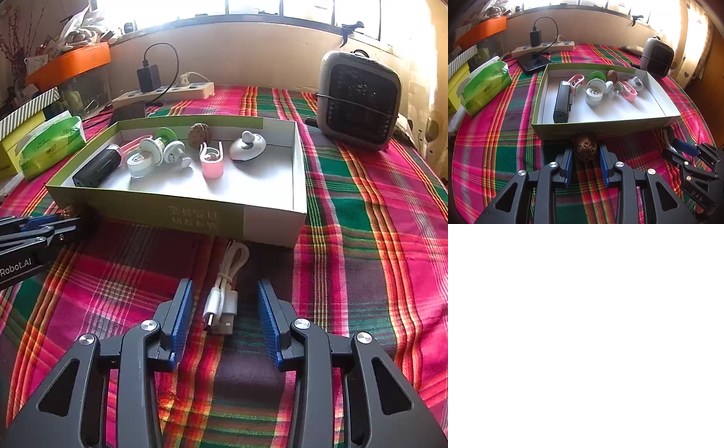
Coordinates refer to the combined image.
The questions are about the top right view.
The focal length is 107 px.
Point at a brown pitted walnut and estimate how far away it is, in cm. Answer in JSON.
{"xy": [585, 148], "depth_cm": 10.3}
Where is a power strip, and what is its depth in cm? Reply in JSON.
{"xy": [544, 46], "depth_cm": 30.5}
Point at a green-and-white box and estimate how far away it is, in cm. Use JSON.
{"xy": [603, 131], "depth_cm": 12.5}
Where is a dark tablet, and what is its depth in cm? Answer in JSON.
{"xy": [534, 61], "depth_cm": 24.8}
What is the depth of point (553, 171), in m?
0.072
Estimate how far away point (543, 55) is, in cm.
30.1
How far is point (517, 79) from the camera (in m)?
0.204
